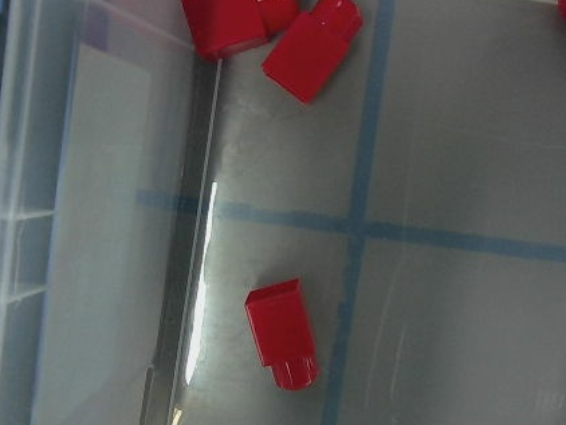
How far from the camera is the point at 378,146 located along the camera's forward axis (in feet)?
1.180

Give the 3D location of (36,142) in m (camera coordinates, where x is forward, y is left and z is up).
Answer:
(0.207, 0.081, 0.023)

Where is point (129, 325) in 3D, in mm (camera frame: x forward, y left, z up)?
(324, 80, -59)

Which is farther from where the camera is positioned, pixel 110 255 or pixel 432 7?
pixel 432 7

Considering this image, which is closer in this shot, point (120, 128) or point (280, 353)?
point (120, 128)

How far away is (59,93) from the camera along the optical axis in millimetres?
215

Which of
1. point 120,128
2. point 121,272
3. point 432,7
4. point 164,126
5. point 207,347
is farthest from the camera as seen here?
point 207,347

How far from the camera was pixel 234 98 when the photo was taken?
35.9 centimetres

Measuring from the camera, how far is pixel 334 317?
372 millimetres

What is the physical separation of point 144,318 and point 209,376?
6.1cm

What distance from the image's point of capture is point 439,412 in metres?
0.375

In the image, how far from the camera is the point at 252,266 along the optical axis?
1.213 feet

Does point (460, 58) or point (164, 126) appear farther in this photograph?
point (460, 58)

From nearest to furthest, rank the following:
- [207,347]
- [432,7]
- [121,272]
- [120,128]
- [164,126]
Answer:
[120,128]
[121,272]
[164,126]
[432,7]
[207,347]

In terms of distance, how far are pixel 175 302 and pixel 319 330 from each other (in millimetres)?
89

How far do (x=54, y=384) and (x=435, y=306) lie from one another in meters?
0.219

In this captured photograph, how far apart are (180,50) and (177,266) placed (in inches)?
4.90

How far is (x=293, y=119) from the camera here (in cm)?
35.9

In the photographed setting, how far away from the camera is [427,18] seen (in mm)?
350

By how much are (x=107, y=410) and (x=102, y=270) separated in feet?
0.285

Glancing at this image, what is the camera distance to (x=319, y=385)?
37.6 cm

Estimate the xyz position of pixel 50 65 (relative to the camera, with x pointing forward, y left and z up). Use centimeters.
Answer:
(20.8, 7.6, 4.8)

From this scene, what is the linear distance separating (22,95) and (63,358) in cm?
10.9
